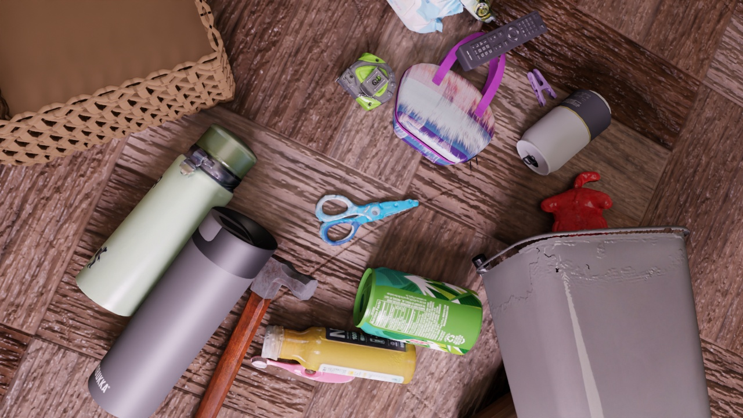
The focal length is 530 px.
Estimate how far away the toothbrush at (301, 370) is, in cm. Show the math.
Opposite edges: (250, 360), (349, 381)
Real size across the view ≈ 12.8 cm
Size in pixels = √((349 - 250)² + (381 - 360)²) = 101 px
Distance from the camera = focal length · real size / size in pixels = 530 · 12.8 / 101 = 67.2 cm
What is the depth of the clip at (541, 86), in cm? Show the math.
Opposite edges: (533, 69), (553, 98)
Real size across the view ≈ 4.8 cm
Size in pixels = √((553 - 533)² + (98 - 69)²) = 35 px
Distance from the camera = focal length · real size / size in pixels = 530 · 4.8 / 35 = 72.7 cm
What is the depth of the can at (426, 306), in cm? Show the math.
Opposite edges: (356, 295), (482, 324)
Real size across the view ≈ 16.1 cm
Size in pixels = √((482 - 356)² + (324 - 295)²) = 129 px
Distance from the camera = focal length · real size / size in pixels = 530 · 16.1 / 129 = 66.1 cm
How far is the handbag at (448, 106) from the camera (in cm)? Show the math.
Opposite edges: (463, 38), (462, 162)
Real size across the view ≈ 15.7 cm
Size in pixels = √((463 - 462)² + (162 - 38)²) = 124 px
Distance from the camera = focal length · real size / size in pixels = 530 · 15.7 / 124 = 67.1 cm
